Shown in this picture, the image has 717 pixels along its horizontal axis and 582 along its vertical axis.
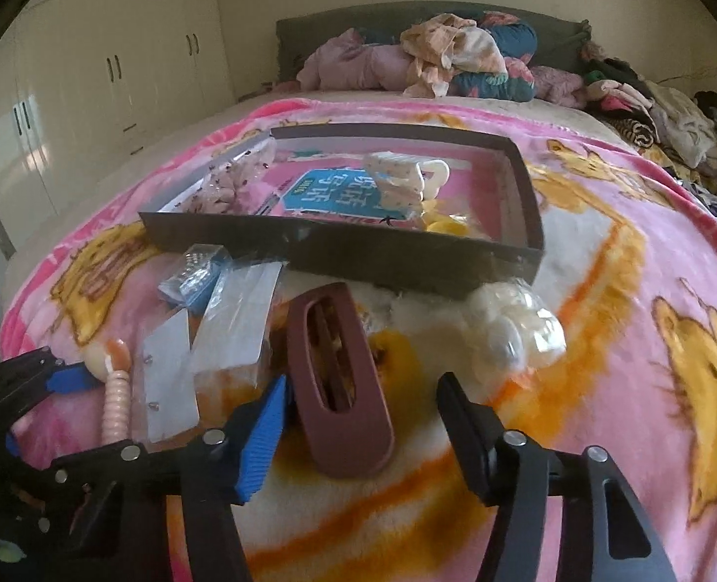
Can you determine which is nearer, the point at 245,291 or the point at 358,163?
the point at 245,291

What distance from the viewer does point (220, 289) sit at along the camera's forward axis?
0.15 m

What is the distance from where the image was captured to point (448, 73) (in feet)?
2.79

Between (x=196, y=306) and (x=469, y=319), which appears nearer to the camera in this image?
(x=469, y=319)

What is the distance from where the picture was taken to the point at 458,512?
8.1 cm

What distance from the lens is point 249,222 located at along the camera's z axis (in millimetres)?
164

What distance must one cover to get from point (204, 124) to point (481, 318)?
133.7 cm

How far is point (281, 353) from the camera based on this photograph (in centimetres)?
13.5

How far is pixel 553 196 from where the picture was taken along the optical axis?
24.3cm

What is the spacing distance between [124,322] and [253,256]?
0.366ft

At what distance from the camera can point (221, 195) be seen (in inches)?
8.05

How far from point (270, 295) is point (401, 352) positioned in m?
0.07

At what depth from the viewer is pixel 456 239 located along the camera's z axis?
13.0 centimetres

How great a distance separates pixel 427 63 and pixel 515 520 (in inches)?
48.29

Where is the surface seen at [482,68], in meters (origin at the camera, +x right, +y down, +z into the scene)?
(0.432, -0.797, 0.787)

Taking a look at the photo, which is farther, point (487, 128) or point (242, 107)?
point (242, 107)

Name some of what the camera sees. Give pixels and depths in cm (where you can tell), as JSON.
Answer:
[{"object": "headboard", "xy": [334, 29]}, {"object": "blue card", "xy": [327, 192], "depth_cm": 25.2}, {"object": "dark shallow box", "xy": [406, 265], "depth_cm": 15.0}]

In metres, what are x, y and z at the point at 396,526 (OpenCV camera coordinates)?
(0.013, 0.082, 0.082)
